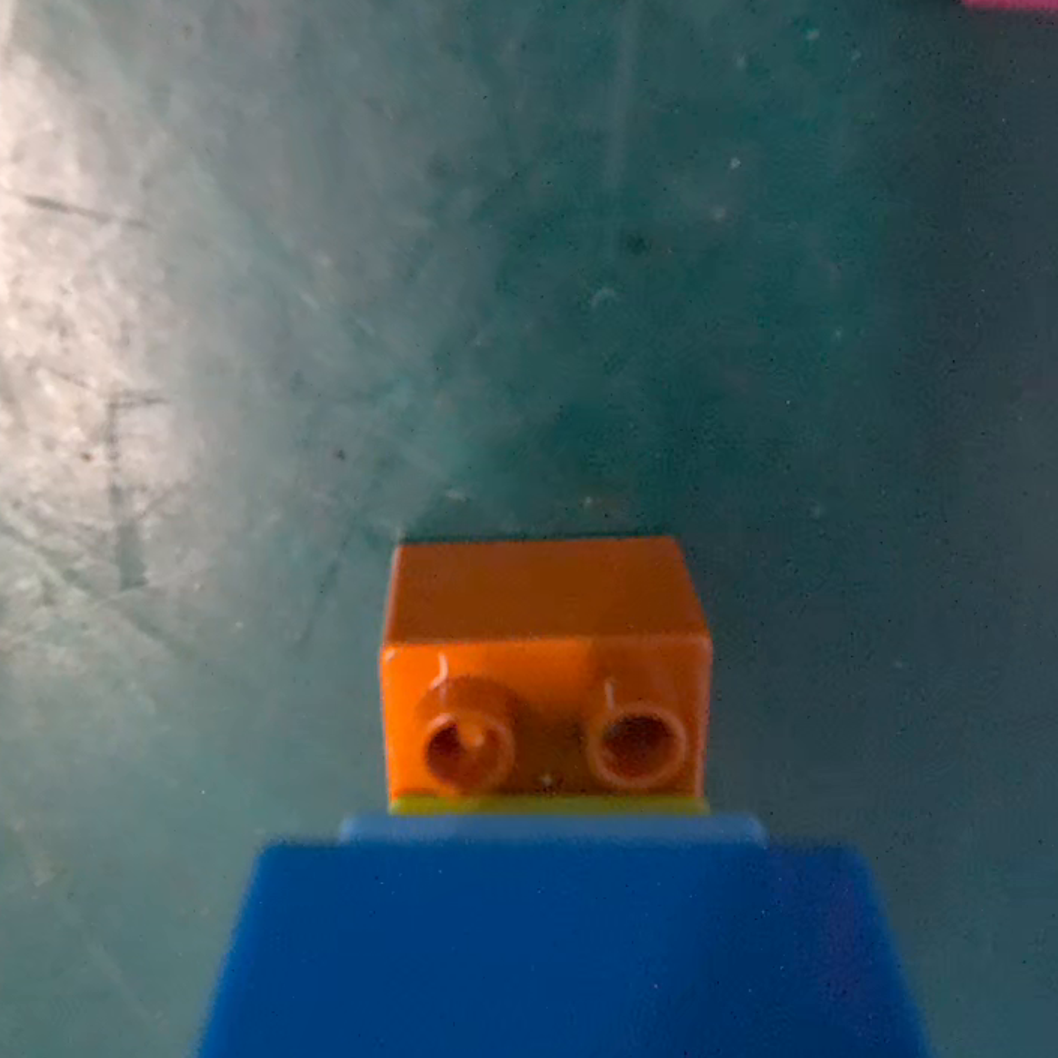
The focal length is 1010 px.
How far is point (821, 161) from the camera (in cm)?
10.0
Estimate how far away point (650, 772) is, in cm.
9.2
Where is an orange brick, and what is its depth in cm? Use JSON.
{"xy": [548, 671], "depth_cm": 9.2}
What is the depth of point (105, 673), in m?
0.114
